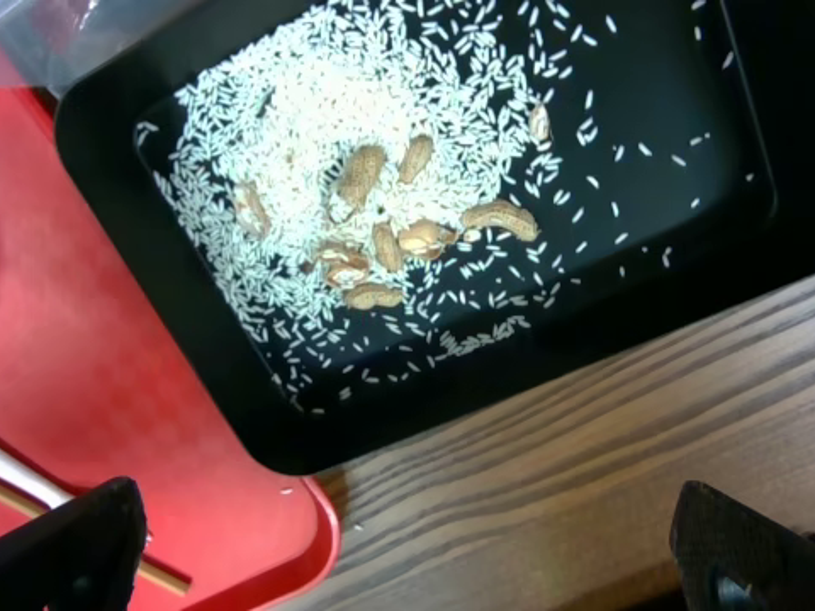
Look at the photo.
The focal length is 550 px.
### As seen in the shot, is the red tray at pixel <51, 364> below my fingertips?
No.

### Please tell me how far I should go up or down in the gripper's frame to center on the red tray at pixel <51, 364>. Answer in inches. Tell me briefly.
It's 3 inches down.

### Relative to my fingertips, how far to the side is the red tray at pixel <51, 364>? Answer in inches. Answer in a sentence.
The side offset from the fingertips to the red tray at pixel <51, 364> works out to 7 inches to the left.

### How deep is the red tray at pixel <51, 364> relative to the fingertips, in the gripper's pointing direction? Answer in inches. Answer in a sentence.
Projected onto the approach axis, the distance from the fingertips to the red tray at pixel <51, 364> comes to 7 inches.

